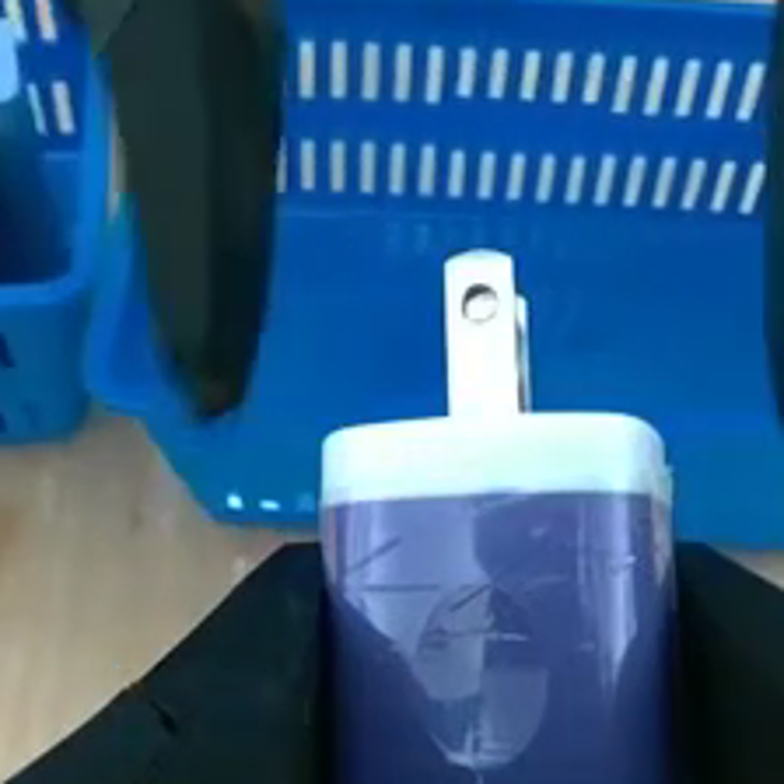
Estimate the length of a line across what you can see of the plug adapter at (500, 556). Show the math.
Physical span ≈ 2.8 cm
Endpoints: (324, 562), (671, 552)
Apparent span = √((671 − 324)² + (562 − 552)²) = 347 px
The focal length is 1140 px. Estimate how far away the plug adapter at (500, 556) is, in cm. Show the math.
Distance = focal length × physical span ÷ apparent span = 1140 × 2.8 ÷ 347 = 9.2 cm
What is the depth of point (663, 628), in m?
0.09
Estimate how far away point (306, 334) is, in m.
0.25
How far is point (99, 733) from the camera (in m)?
0.07
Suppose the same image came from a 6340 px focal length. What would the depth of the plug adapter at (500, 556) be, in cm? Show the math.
Distance = focal length × physical span ÷ apparent span = 6340 × 2.8 ÷ 347 = 51.2 cm
